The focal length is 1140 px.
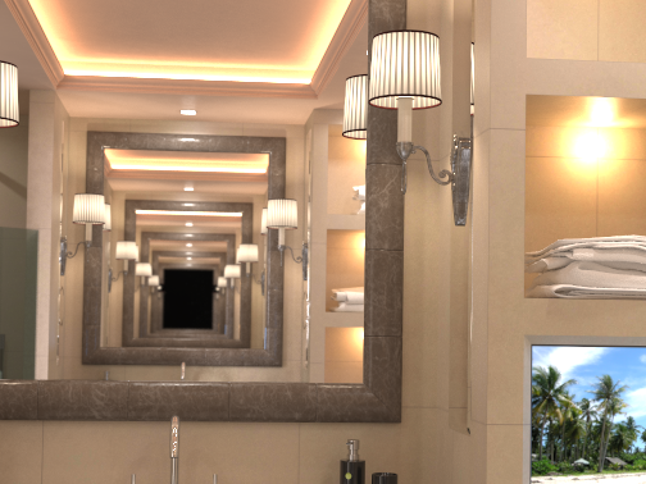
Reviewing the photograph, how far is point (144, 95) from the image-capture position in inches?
113

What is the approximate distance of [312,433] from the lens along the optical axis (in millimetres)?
2879

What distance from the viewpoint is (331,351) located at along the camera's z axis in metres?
2.88

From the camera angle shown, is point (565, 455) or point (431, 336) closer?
point (565, 455)

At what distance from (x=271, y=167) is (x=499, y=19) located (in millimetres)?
714

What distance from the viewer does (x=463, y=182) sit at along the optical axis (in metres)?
2.68

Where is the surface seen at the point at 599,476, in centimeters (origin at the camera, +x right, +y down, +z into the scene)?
(60, 51, 247)

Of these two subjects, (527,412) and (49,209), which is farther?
(49,209)

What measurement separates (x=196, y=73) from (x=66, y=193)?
448 millimetres

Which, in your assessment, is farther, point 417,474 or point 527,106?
point 417,474

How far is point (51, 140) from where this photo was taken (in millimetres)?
2835

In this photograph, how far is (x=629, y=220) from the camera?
2.89 meters

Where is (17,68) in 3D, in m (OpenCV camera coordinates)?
(-0.76, -0.43, 2.84)

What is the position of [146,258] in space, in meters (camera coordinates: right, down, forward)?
(-0.44, 0.04, 2.84)

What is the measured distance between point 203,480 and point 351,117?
100cm

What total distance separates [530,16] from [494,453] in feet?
3.73

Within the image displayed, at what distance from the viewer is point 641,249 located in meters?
2.50

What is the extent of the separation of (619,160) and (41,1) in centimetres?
151

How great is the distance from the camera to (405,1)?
2957 mm

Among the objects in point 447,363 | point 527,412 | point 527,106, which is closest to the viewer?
point 527,412

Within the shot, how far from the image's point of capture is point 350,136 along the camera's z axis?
9.60 ft

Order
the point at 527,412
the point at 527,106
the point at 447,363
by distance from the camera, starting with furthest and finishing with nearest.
the point at 447,363, the point at 527,106, the point at 527,412

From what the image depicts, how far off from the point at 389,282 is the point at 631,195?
2.14 ft
